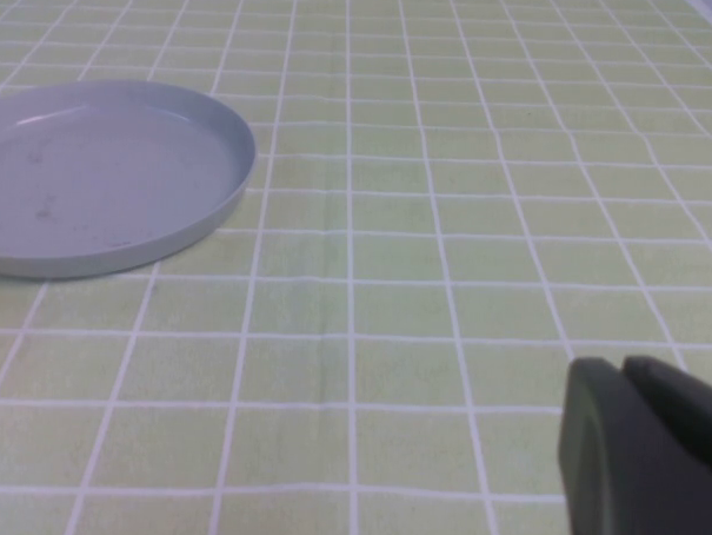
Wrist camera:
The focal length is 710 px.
The surface at (317, 342) nearer to the lens than the grey-blue plate at (97, 177)? Answer yes or no. Answer: Yes.
Distance of the surface at (164, 377) from the lens? A rough figure will do. Write numbers in words. Answer: Thirty centimetres.
I want to know how far the surface at (565, 43) is from the camera. A rough figure will do. Write numbers in words. Answer: Sixty-one centimetres.
I need to know if the surface at (350, 27) is closer than 90 centimetres to the camera. Answer yes or no. Answer: Yes.
The surface at (379, 398) vs the surface at (658, 421): how much deeper into the scene is the first? A rough figure will do. Write numbers in words. Answer: Twenty centimetres.
From where this photo was taken, how far away is the surface at (259, 377)? A rough figure will do. Write numbers in words. Answer: Thirty centimetres.
